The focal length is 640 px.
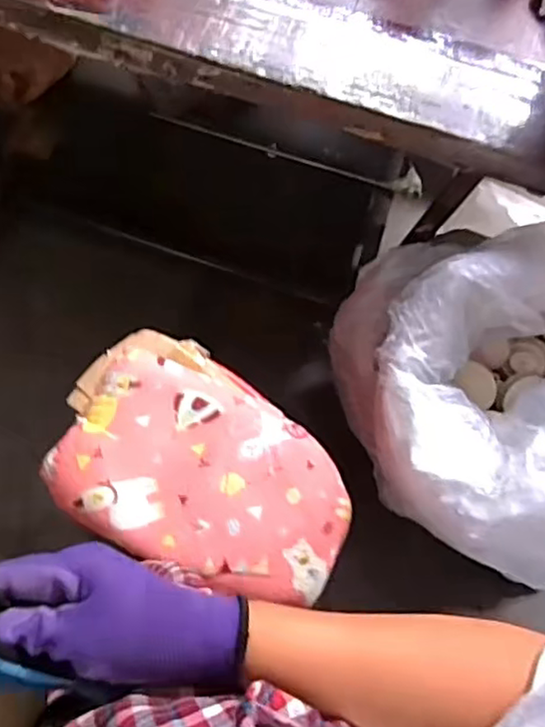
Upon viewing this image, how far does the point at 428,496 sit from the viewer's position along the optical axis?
89.6 cm

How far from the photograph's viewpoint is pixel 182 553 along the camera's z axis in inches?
33.03

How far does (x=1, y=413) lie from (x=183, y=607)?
117.8 centimetres

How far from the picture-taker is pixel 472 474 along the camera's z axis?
2.931ft

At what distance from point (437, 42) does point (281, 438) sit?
624mm

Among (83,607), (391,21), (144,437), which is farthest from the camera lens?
(391,21)

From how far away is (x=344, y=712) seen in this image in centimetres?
38.9

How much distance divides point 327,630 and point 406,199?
1348 mm

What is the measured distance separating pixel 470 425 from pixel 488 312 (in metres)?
0.154

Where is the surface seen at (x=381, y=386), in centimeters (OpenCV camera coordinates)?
(14.2, 2.8, 93.7)

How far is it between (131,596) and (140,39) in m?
0.793

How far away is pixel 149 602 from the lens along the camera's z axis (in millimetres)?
359

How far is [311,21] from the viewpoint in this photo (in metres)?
0.924

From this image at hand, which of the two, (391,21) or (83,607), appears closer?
(83,607)

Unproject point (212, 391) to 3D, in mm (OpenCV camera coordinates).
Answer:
(-92, 38, 915)

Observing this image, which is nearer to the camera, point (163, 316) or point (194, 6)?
point (194, 6)

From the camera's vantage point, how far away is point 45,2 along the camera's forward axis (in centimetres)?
84.6

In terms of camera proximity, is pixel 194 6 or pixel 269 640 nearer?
pixel 269 640

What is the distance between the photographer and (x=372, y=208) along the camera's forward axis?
1612mm

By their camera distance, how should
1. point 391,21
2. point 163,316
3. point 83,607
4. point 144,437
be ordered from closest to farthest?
1. point 83,607
2. point 144,437
3. point 391,21
4. point 163,316

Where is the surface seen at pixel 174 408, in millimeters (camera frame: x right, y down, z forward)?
(-143, 61, 893)

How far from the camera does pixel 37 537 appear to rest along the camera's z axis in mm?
1330

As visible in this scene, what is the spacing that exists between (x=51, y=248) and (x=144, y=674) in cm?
124.1
